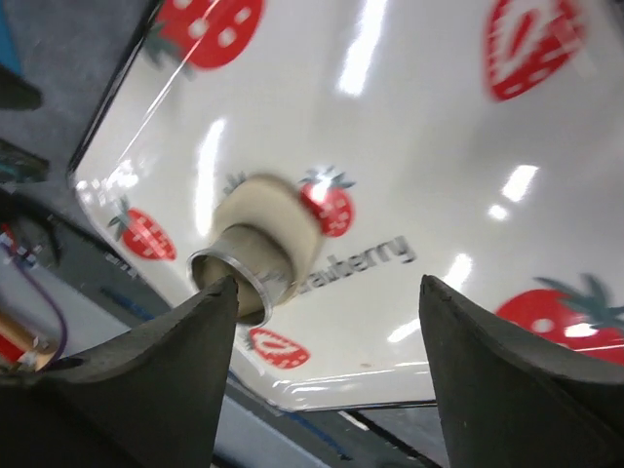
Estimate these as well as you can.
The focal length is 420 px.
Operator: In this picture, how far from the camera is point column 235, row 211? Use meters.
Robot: Approximately 0.261 meters.
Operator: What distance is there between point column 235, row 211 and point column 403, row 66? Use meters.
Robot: Approximately 0.138 meters.
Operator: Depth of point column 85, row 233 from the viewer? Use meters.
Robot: Approximately 0.408 meters.
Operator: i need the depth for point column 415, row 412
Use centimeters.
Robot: Approximately 30.2 centimeters.
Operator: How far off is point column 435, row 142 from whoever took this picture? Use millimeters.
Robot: Approximately 175 millimeters.
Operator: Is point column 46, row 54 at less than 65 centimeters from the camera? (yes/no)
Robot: Yes.
